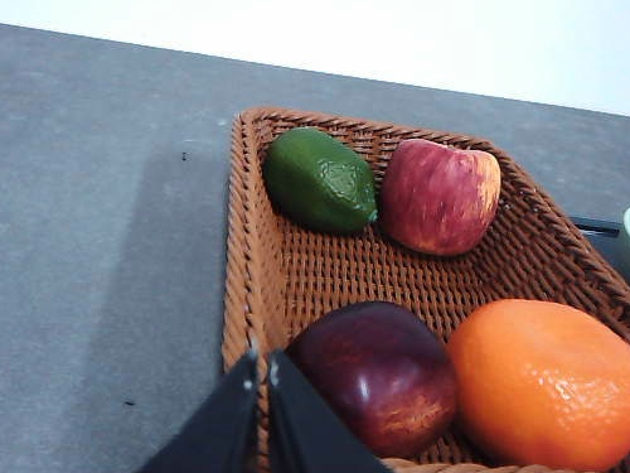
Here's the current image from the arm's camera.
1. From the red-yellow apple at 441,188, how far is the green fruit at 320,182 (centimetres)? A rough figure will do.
7 cm
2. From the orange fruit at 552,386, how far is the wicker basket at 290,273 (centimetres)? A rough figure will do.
16 cm
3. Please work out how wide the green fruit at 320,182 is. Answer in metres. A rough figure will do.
0.06 m
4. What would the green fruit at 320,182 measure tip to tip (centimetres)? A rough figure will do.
8 cm
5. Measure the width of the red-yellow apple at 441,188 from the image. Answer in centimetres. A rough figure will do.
7 cm
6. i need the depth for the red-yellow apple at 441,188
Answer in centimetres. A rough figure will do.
33 cm
